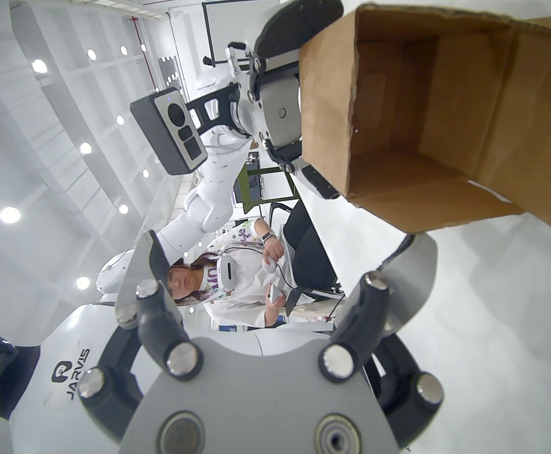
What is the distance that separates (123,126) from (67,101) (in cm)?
119.1

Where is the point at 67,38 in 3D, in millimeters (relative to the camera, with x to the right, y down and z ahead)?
(-4082, -3473, 3525)

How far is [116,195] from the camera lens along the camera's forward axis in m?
4.634

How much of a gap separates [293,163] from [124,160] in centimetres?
588.4

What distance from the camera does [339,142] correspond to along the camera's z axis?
10.3cm

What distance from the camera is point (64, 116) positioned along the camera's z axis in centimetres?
378.0

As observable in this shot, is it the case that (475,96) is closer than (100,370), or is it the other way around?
(100,370)

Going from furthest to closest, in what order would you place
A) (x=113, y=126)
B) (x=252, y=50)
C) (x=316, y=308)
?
(x=113, y=126) > (x=316, y=308) > (x=252, y=50)

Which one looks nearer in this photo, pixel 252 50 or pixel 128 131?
pixel 252 50

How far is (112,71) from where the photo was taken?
4.527m

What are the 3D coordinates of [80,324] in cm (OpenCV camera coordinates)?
(-35.3, 20.2, 34.4)

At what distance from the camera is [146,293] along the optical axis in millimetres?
74

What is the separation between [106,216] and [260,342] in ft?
17.463

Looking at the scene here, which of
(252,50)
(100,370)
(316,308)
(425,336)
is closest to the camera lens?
(100,370)

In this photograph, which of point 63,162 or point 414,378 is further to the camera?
point 63,162

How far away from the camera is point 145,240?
0.101 m

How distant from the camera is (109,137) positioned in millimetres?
4391

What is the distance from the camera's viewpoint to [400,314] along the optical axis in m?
0.072

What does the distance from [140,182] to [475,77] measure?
6.257 m

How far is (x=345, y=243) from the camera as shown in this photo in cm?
32.7

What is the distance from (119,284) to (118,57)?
6.663 metres

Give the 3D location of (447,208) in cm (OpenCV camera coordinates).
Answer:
(8.2, -0.3, 9.3)

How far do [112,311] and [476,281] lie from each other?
1.752ft
